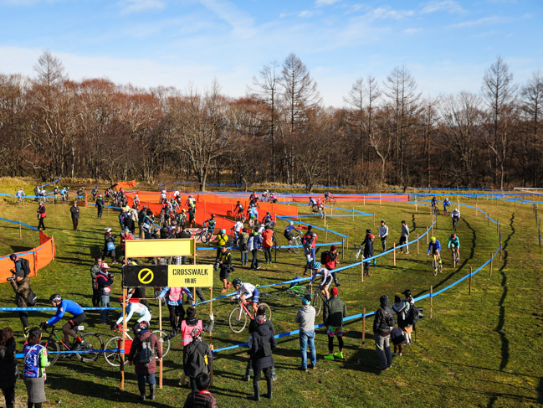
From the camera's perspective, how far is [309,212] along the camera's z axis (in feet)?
128

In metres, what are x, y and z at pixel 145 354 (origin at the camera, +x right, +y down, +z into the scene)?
(-2.54, 3.03, 9.15)

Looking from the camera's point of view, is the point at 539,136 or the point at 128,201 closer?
the point at 128,201

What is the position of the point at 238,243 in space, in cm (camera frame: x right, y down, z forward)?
(-185, 217, 2522)

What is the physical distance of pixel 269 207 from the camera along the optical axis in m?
34.5

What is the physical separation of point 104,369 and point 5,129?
233ft

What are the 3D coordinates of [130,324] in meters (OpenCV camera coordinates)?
(-4.20, 3.58, 13.50)

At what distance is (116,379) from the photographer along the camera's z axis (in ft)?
34.3

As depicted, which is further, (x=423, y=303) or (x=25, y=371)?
(x=423, y=303)

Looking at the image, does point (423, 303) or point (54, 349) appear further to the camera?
point (423, 303)

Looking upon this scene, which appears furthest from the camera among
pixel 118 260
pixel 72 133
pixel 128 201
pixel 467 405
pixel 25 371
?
pixel 72 133

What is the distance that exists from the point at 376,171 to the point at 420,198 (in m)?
12.8

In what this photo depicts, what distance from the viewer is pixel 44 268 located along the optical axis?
66.0 feet

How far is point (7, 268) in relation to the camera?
18.0 m

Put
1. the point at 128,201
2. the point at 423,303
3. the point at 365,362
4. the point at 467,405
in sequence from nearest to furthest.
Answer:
the point at 467,405, the point at 365,362, the point at 423,303, the point at 128,201

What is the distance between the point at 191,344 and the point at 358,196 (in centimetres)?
4369

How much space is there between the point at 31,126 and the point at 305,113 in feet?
149

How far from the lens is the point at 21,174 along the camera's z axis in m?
73.9

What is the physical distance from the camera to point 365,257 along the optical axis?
22036 mm

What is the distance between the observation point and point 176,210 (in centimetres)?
3029

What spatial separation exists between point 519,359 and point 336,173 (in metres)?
62.3

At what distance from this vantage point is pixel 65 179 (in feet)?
220

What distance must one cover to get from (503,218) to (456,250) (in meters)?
20.4
